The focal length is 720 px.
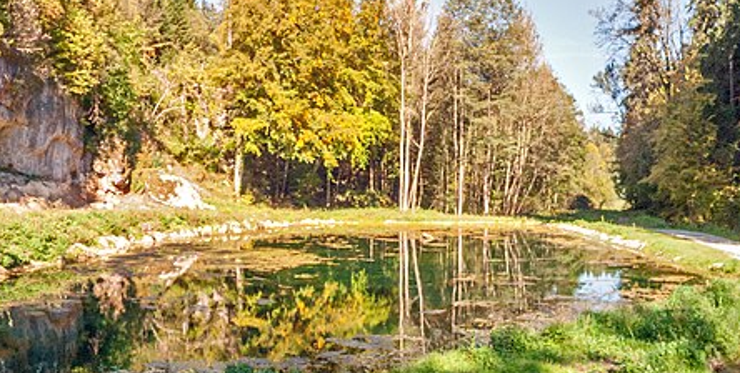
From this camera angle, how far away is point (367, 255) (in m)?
21.2

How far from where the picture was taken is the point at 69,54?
81.4 ft

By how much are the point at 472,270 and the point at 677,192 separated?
20.7 m

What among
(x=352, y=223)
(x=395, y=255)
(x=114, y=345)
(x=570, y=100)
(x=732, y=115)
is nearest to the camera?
(x=114, y=345)

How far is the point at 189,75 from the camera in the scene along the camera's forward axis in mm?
31988

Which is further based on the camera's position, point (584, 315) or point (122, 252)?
point (122, 252)

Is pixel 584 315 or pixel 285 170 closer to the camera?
pixel 584 315

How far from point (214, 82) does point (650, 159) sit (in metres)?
24.4

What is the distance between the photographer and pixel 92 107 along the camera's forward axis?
28.2 meters

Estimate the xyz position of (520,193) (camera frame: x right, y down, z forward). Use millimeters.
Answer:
(9489, 329, 49254)

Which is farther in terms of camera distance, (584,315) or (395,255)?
(395,255)

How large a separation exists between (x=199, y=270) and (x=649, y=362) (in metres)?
10.7

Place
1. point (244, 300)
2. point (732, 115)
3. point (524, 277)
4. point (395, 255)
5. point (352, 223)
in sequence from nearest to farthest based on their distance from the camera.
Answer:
point (244, 300) → point (524, 277) → point (395, 255) → point (352, 223) → point (732, 115)

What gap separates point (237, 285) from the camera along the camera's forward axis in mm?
15275

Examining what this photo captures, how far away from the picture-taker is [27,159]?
2418 cm

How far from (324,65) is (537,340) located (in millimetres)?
24647

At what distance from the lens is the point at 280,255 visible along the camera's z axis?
20015mm

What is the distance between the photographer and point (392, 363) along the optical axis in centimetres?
961

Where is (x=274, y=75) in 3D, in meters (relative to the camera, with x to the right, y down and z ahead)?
(-4.37, -5.01, 32.09)

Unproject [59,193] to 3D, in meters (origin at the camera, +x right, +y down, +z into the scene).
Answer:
(-10.93, 0.30, 24.28)

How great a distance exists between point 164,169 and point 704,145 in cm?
2441

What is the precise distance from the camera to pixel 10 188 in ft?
72.8

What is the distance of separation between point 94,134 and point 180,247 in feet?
33.6
